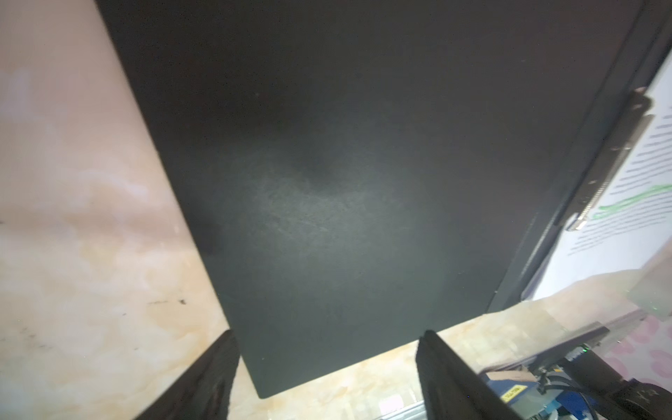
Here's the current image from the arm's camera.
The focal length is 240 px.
Question: What's farther from the viewpoint: the point at x=273, y=113 or the point at x=240, y=242?
Answer: the point at x=240, y=242

Question: Which would the camera see as farther away: the point at x=216, y=402 or the point at x=259, y=336?
Answer: the point at x=259, y=336

Question: So how far away from us is the point at x=230, y=186 in this picture?
Answer: 10 centimetres

Question: Taking 20 centimetres as the threshold, is the point at x=225, y=218 beyond it from the camera? Yes or no?
Answer: no

Question: How far would I have to move to get from the point at x=225, y=218 to the point at x=273, y=113 in a straight line?
Answer: 5 centimetres

Question: Looking at this photo, what's the depth of the point at x=311, y=137?
Answer: 10 centimetres

Question: The point at x=311, y=137 from the point at x=230, y=186, distance?
Answer: 4 centimetres

